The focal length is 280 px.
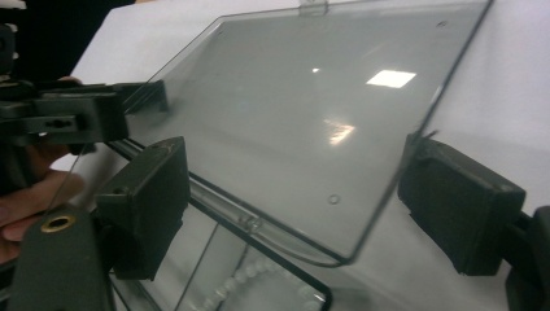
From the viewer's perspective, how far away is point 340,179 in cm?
12.5

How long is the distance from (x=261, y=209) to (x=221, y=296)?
0.150 ft

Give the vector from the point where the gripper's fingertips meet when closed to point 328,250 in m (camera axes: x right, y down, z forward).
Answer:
(0.013, 0.033, 0.003)

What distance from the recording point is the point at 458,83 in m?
0.11

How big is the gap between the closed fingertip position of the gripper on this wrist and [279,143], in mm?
42

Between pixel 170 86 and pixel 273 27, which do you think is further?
pixel 170 86

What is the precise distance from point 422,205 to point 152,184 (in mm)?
75

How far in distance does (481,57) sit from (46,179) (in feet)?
0.88

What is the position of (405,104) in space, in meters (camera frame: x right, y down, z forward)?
(0.057, -0.022, 0.122)

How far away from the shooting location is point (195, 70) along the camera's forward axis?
230 millimetres

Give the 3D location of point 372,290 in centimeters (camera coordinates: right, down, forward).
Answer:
(3.6, 4.9, 10.1)

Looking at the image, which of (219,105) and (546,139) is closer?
(546,139)

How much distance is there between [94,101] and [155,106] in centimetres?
7.4

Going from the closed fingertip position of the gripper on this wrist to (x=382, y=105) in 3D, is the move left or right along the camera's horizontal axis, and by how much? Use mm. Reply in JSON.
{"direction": "right", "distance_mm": 40}

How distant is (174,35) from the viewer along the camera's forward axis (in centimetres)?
27.7

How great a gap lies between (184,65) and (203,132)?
8.7cm

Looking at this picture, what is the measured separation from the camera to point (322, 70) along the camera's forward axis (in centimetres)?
15.5

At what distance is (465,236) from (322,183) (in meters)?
0.07

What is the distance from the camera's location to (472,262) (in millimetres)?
65

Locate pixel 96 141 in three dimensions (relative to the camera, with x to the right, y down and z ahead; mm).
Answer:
(-93, -7, 147)

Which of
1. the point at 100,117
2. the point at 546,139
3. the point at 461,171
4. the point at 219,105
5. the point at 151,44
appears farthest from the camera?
the point at 151,44

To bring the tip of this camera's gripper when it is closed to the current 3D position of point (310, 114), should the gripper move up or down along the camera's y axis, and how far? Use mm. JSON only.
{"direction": "up", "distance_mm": 28}

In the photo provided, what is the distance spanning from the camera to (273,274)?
0.12 metres

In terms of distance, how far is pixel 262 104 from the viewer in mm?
172

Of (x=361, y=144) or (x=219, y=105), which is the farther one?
(x=219, y=105)

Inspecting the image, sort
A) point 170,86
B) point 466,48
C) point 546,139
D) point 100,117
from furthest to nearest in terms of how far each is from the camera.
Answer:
point 170,86, point 100,117, point 466,48, point 546,139

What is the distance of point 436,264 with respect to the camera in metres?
0.09
